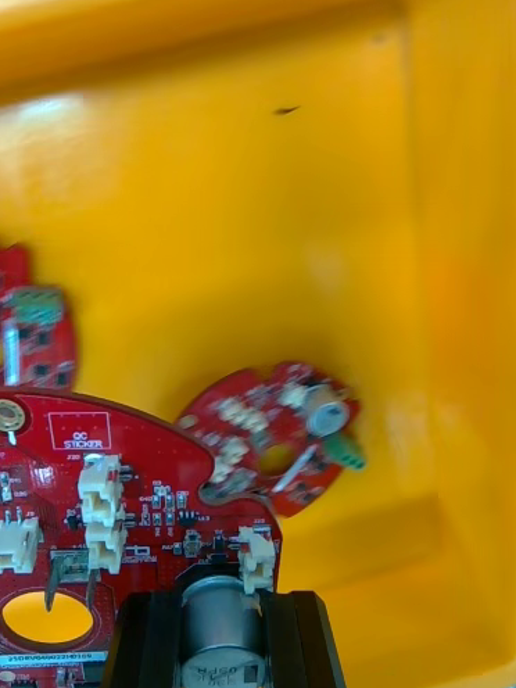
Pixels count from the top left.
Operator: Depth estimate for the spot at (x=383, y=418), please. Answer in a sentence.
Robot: The spot at (x=383, y=418) appears at a camera distance of 0.261 m.
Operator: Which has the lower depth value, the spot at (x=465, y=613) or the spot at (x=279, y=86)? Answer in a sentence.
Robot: Of the spot at (x=465, y=613) and the spot at (x=279, y=86), the camera is closer to the spot at (x=279, y=86).
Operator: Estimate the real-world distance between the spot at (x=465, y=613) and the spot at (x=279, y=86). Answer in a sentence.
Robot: The estimated distance from the spot at (x=279, y=86) to the spot at (x=465, y=613) is 0.258 m.
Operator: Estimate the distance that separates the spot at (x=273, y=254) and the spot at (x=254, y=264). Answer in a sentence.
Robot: The real-world distance between the spot at (x=273, y=254) and the spot at (x=254, y=264) is approximately 0.009 m.
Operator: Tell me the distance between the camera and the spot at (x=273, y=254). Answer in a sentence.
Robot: The camera sees the spot at (x=273, y=254) at a depth of 0.219 m.
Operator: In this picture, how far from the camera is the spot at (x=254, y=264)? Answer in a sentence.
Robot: The spot at (x=254, y=264) appears at a camera distance of 0.219 m.
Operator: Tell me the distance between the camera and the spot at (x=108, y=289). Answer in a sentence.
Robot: From the viewpoint of this photo, the spot at (x=108, y=289) is 0.211 m away.
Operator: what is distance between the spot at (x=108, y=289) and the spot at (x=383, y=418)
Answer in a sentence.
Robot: The distance separating the spot at (x=108, y=289) and the spot at (x=383, y=418) is roughly 0.140 m.
